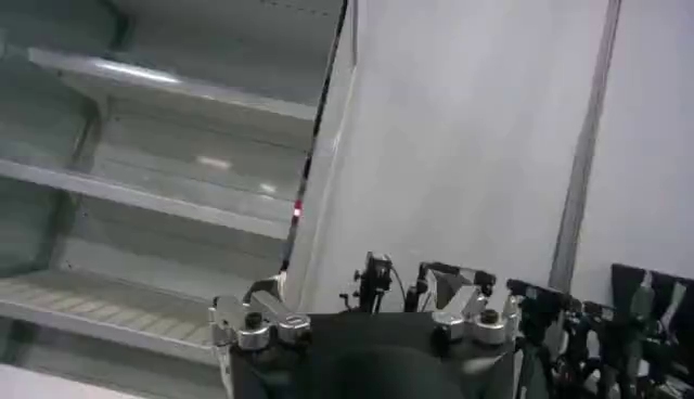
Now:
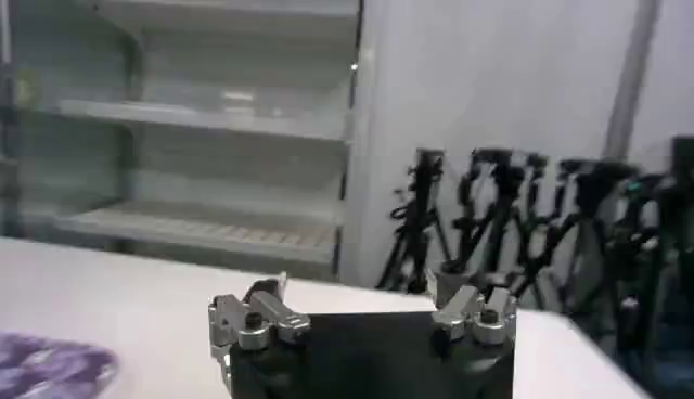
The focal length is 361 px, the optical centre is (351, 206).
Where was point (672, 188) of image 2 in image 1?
[612, 319]
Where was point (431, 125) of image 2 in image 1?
[386, 227]
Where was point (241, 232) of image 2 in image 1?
[163, 325]
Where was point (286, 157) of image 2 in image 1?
[233, 244]
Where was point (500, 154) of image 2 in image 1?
[447, 270]
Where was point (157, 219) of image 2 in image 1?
[71, 299]
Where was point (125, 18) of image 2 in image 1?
[91, 88]
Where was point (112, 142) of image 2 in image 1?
[44, 206]
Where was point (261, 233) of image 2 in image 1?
[188, 328]
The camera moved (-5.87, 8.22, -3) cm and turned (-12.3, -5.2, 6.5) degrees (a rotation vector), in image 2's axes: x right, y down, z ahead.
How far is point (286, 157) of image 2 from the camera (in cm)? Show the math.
Same point in image 1: (233, 244)
Lens distortion: small
With the camera's turn undone = (233, 244) rotated by (12.3, 5.2, -6.5) degrees = (269, 177)
Parallax in y = 177 - 157 = 20 px
Pixels from centre = 177 - 206 = -29 px
Depth = (focal length * move down - pixels from centre * move ahead) / parallax = (361 * 8.22 - (-29) * (-3)) / 20 = (2967.42 - 87) / 20 = 2880.42 / 20 = 144.0 cm
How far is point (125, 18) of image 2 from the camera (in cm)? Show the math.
Same point in image 1: (91, 88)
Lens distortion: small
With the camera's turn undone = (91, 88) rotated by (12.3, 5.2, -6.5) degrees = (102, 36)
Parallax in x = 102 - 125 = -23 px
Pixels from centre = 102 - 351 = -249 px
Depth = (focal length * move right - pixels from centre * move ahead) / parallax = (361 * (-5.87) - (-249) * (-3)) / (-23) = (-2119.07 - 747) / (-23) = -2866.07 / (-23) = 124.6 cm
